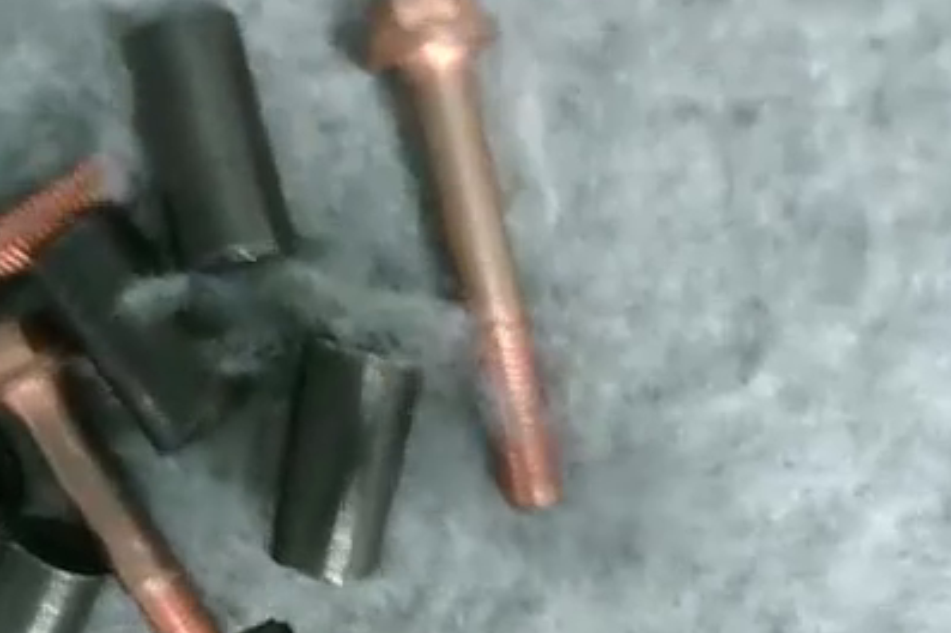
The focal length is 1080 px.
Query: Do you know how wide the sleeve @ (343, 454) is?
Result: 1.8 cm
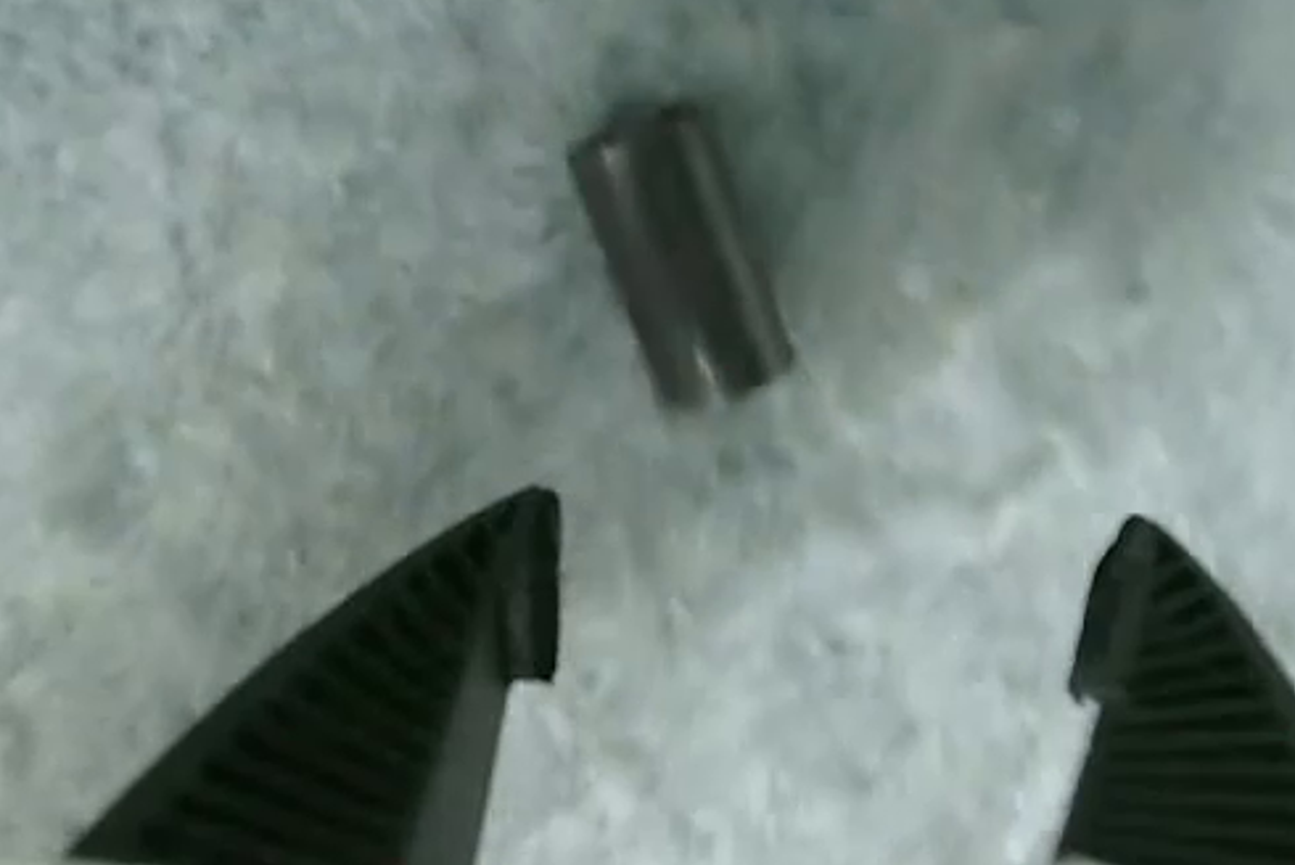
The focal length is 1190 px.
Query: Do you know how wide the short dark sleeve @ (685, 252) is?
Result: 1.9 cm
